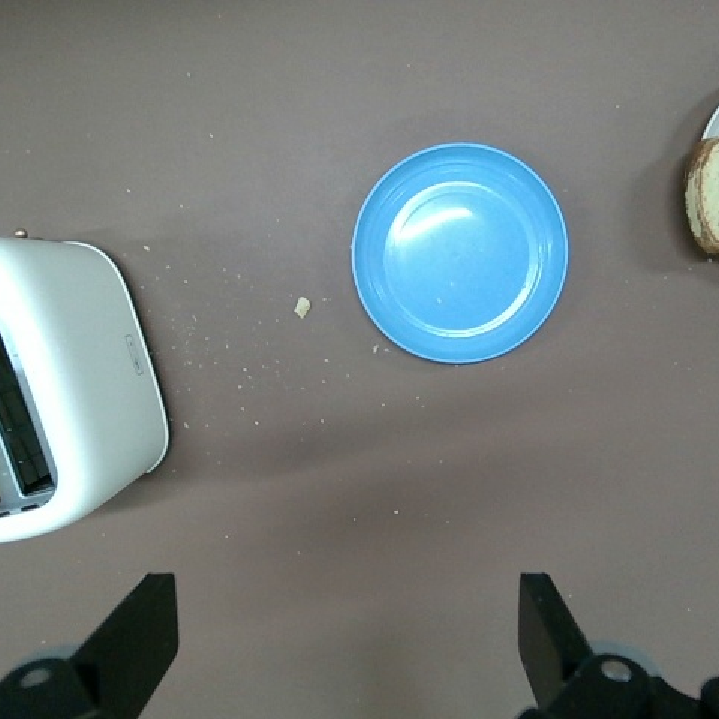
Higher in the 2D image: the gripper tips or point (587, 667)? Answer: In the 2D image, the gripper tips appear higher than point (587, 667).
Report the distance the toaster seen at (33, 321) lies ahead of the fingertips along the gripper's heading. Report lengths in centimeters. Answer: 24.5 cm from the fingertips.
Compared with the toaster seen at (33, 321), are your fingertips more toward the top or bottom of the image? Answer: The fingertips are nearer the bottom of the image than the toaster seen at (33, 321).
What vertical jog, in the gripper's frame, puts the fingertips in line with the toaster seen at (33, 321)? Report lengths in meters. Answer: Move the gripper 0.072 m up.
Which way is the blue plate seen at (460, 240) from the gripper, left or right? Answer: Right, as far as I can tell.
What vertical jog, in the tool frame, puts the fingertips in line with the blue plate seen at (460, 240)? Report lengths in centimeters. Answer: Go 14.5 cm up.
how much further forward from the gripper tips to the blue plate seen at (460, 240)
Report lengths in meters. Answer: 0.391 m more.
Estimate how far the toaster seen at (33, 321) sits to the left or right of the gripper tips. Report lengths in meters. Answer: Should be 0.237 m left.
